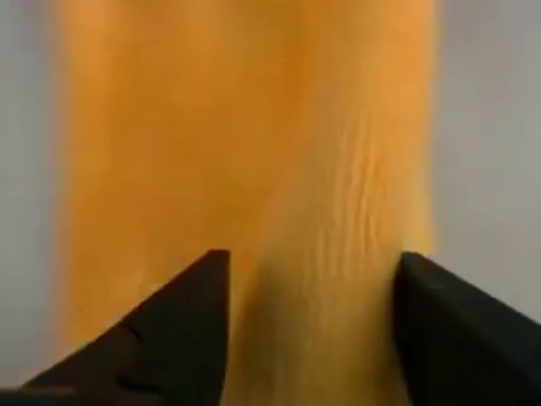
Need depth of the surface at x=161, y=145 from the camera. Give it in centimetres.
13.8 cm
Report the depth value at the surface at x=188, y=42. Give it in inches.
5.6 in
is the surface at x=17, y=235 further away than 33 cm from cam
No
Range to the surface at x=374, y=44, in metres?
0.122 m
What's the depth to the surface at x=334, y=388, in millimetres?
105 mm
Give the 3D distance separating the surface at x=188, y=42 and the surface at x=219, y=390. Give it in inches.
3.4 in
